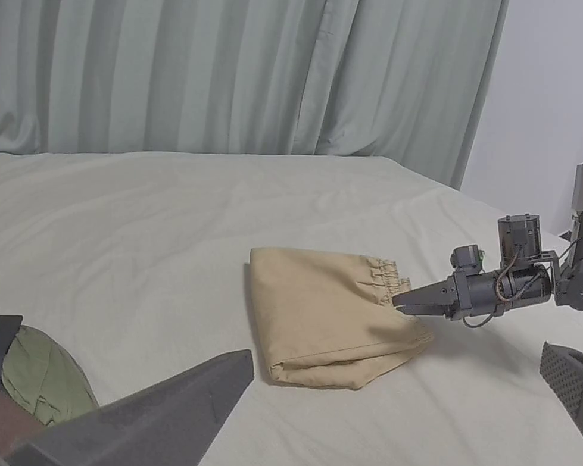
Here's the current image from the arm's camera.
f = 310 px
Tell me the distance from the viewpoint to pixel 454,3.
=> 1.32 meters
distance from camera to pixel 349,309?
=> 0.42 meters
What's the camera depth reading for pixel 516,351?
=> 0.39 meters
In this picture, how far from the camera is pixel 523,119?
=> 1.61 meters
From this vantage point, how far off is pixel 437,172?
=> 1.92 meters
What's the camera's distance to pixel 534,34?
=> 1.38 meters
